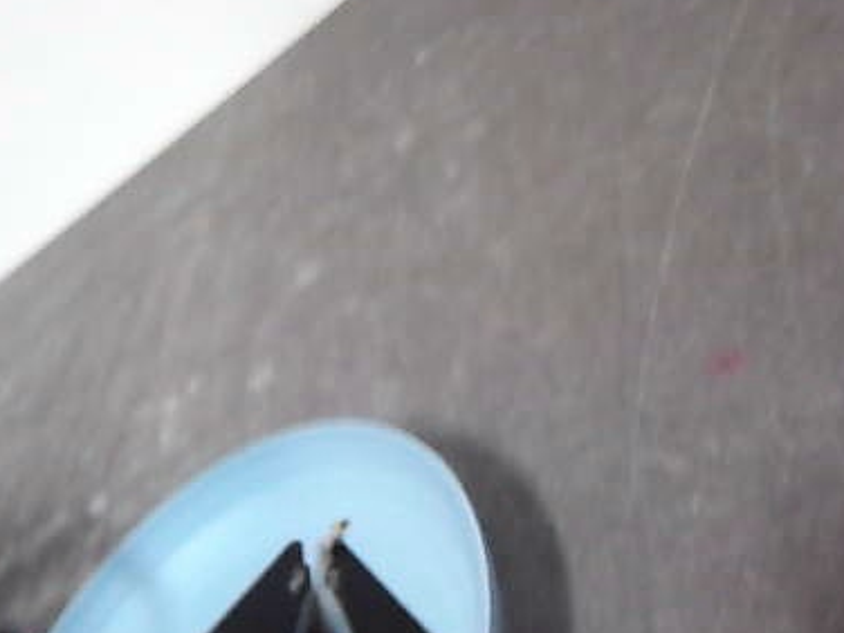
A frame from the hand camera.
In this image, is the blue plate seen at [176, 575] less than 5 in from the tips of the fingers?
(A) Yes
(B) No
=> (B) No
